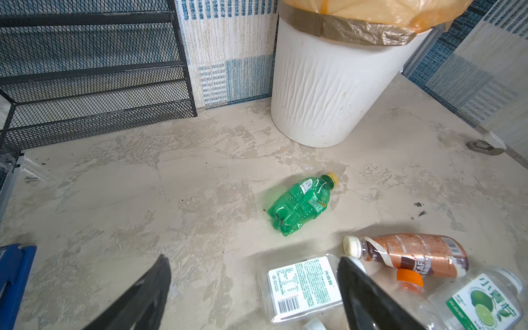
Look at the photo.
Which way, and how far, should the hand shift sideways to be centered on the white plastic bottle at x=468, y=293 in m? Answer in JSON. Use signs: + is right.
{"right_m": 0.315}
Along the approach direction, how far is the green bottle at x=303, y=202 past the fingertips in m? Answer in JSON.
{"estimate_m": 0.200}
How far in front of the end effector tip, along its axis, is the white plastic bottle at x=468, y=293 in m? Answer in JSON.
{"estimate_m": 0.094}
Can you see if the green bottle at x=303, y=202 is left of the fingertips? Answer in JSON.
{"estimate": false}
